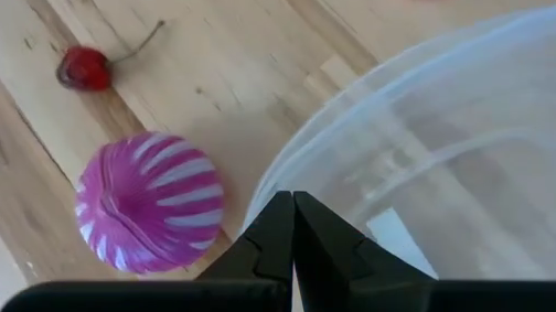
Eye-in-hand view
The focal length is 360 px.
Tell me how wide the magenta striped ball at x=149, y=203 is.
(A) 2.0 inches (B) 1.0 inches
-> A
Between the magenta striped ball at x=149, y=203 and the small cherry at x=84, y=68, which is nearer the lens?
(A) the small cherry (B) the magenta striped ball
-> B
